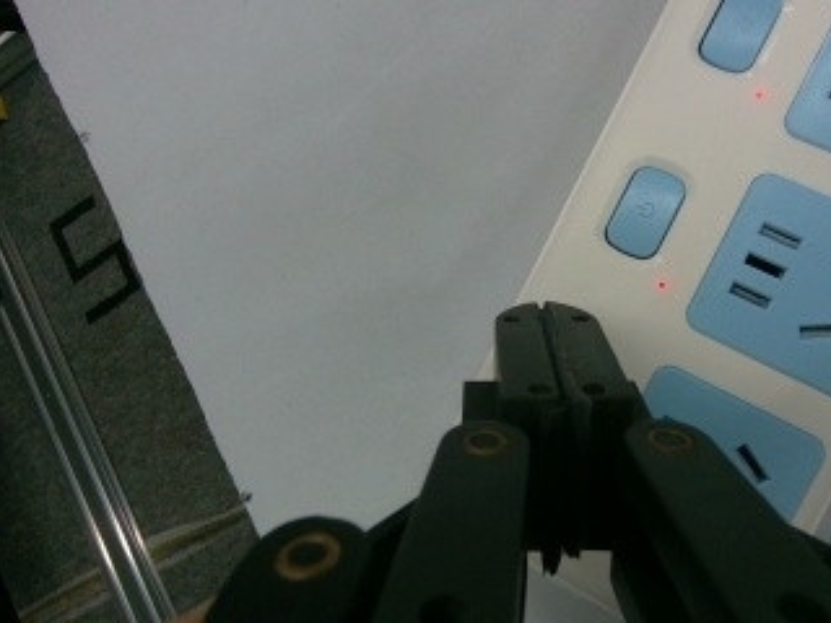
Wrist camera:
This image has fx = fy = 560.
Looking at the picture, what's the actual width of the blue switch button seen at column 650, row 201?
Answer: 11 millimeters.
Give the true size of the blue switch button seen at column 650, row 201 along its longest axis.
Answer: 18 millimeters.
